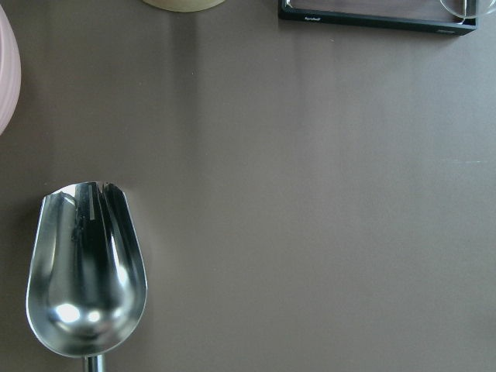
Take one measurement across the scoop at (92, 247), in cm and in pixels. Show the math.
Real size ≈ 14.7 cm
Edge pixels: (77, 356), (102, 182)
Size in pixels = √((102 − 77)² + (356 − 182)²) = 176 px
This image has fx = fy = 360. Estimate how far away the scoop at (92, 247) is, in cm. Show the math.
Distance from the camera = focal length × real size ÷ size in pixels = 360 × 14.7 ÷ 176 = 30.1 cm
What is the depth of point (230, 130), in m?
0.357
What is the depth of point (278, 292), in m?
0.362
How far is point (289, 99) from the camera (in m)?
0.365
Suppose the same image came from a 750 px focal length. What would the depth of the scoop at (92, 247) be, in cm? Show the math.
Distance from the camera = focal length × real size ÷ size in pixels = 750 × 14.7 ÷ 176 = 62.6 cm
